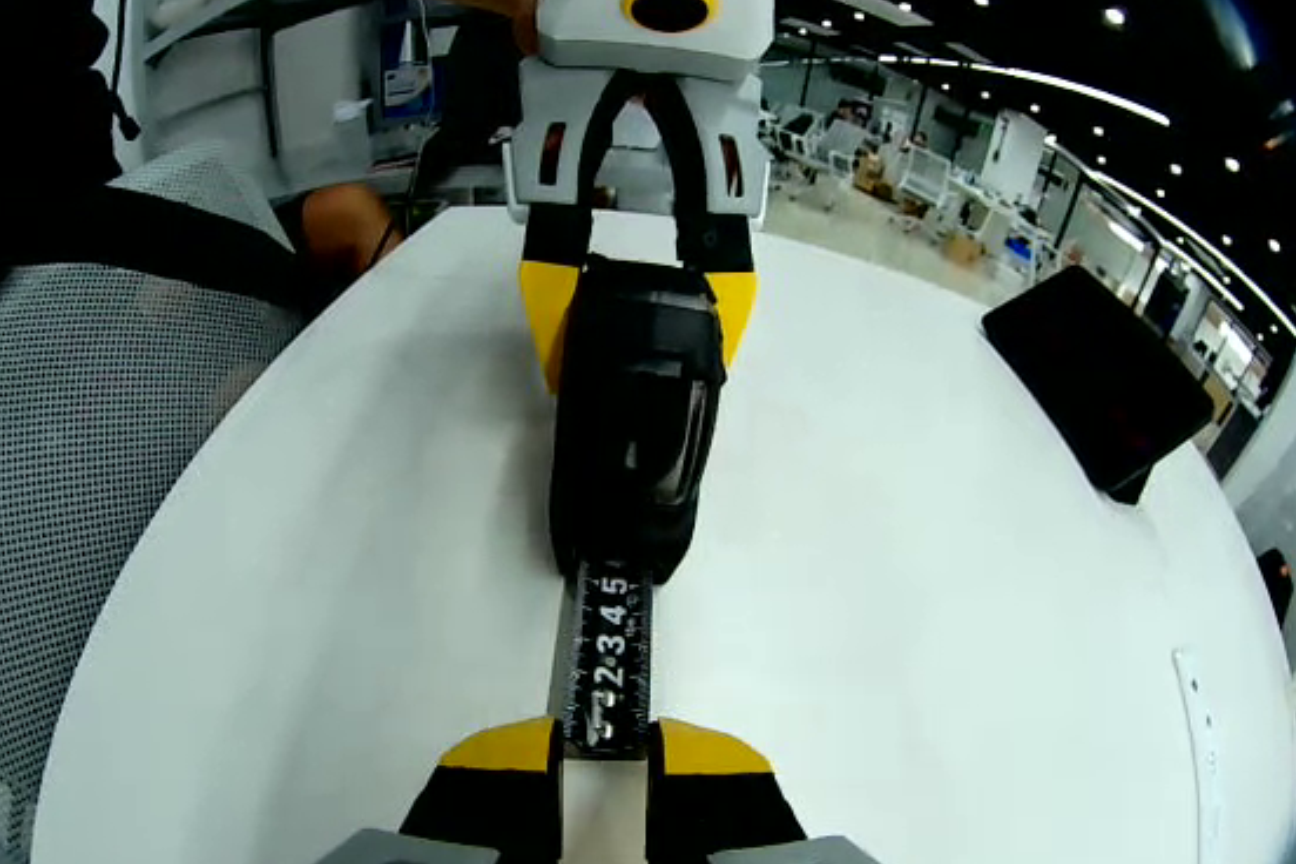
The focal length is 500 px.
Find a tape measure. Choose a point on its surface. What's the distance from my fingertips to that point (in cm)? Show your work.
Where the fingertips would meet: pixel (620, 702), depth ≈ 12.5 cm
Tape measure: pixel (609, 646), depth ≈ 13.3 cm
Forward = object depth − fingertip depth = 13.3 − 12.5 = 0.8 cm
Right of the fingertips ≈ -0.3 cm
Down from the fingertips ≈ -1.4 cm
Distance = √(forward² + right² + down²) = √(0.8² + (-0.3)² + (-1.4)²) = 1.6 cm
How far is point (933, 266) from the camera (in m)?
2.57
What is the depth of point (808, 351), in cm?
28.2
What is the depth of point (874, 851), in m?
0.10
